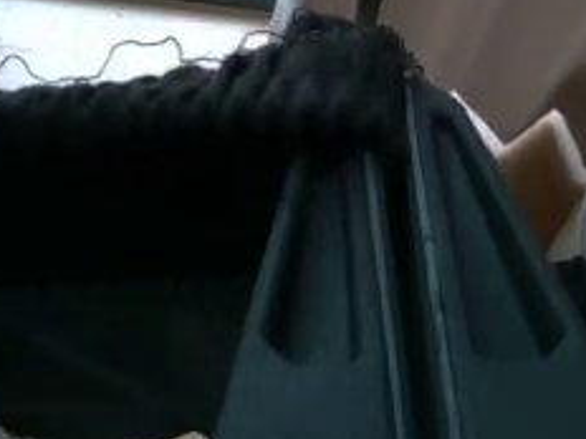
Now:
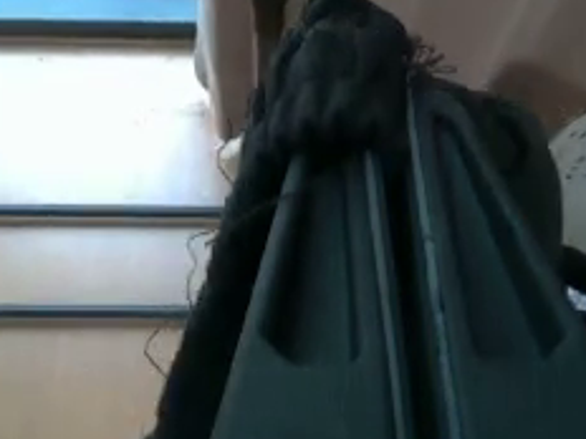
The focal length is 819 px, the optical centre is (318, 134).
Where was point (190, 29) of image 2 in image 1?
[269, 0]
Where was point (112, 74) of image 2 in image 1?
[187, 37]
